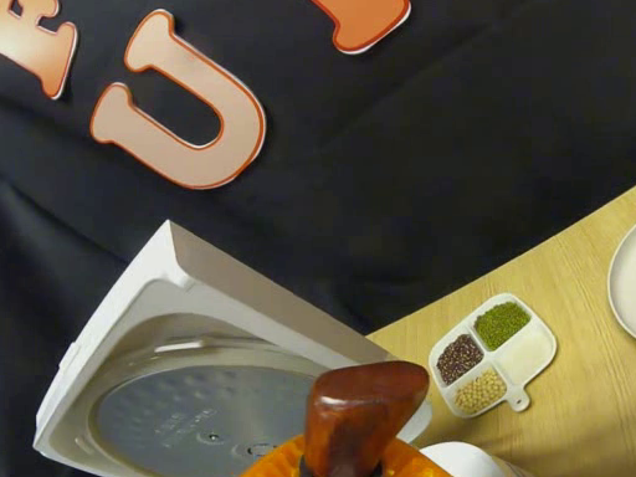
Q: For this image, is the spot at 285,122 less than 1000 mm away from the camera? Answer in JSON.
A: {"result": true}
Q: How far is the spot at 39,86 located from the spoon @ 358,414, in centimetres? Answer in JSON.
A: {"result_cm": 83.4}
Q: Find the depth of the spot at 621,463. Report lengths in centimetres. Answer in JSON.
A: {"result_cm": 22.3}
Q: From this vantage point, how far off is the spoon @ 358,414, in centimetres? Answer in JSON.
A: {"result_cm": 8.8}
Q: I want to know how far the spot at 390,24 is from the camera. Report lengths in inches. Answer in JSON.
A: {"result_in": 17.2}
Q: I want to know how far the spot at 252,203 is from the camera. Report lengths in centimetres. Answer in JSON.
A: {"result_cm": 66.9}
